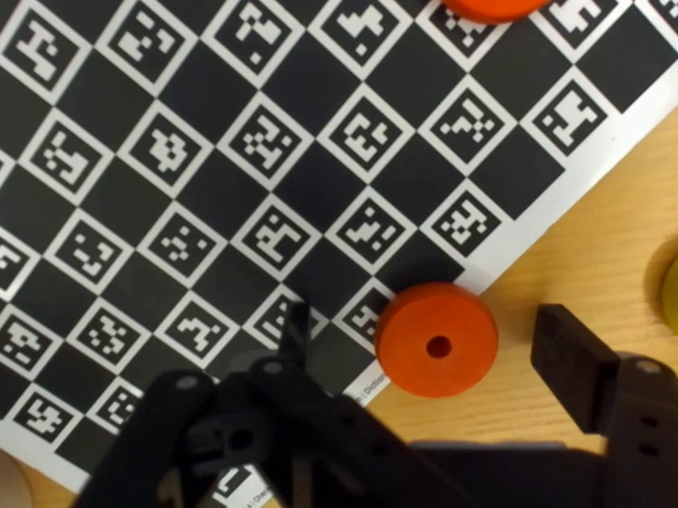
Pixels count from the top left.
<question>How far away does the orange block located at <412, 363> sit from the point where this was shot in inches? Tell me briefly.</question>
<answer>Along the camera's viewing axis, the orange block located at <412, 363> is 6.2 in out.</answer>
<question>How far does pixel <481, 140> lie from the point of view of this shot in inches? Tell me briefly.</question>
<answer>The camera is separated from pixel <481, 140> by 5.8 in.</answer>
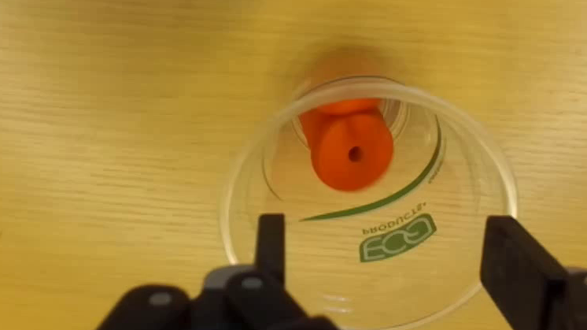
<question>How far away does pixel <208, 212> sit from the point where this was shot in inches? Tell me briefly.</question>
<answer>Along the camera's viewing axis, pixel <208, 212> is 12.5 in out.</answer>
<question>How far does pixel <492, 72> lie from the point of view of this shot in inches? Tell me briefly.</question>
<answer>The camera is separated from pixel <492, 72> by 10.8 in.</answer>
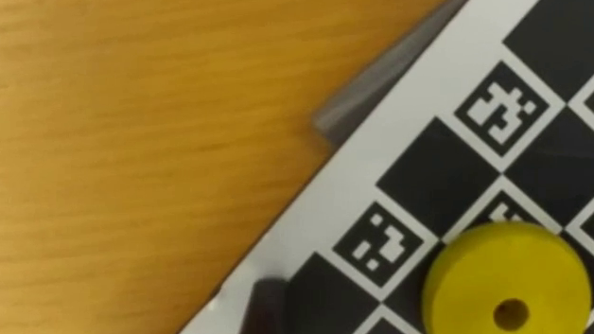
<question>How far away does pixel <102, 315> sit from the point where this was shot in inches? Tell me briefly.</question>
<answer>Along the camera's viewing axis, pixel <102, 315> is 7.3 in out.</answer>
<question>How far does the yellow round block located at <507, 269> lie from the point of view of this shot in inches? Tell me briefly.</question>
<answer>The camera is separated from the yellow round block located at <507, 269> by 5.7 in.</answer>
